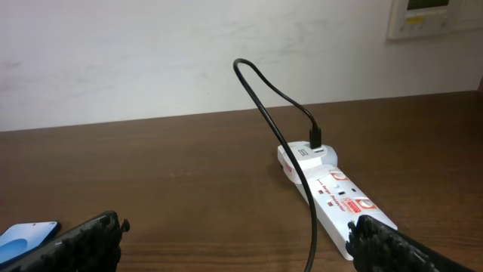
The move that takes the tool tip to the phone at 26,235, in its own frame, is 28.1 cm to the left, 18.0 cm down and 16.2 cm forward.
